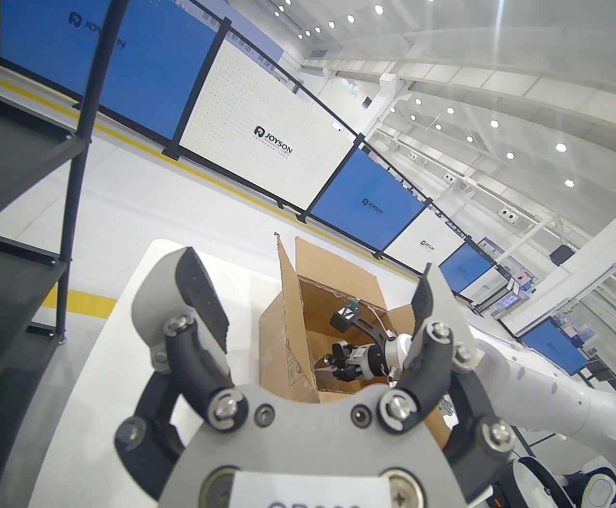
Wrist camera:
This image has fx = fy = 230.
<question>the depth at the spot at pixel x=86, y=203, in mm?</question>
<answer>Depth: 1185 mm.</answer>
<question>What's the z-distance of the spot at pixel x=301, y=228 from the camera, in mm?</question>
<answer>Depth: 2664 mm.</answer>
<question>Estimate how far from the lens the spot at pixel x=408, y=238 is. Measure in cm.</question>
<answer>I'd estimate 353.2 cm.</answer>
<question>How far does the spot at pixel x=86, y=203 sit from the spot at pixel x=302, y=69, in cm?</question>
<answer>Just about 680.2 cm.</answer>
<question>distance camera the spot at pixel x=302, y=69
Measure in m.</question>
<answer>I'd estimate 5.994 m.</answer>
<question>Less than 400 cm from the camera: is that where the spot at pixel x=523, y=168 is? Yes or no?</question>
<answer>no</answer>
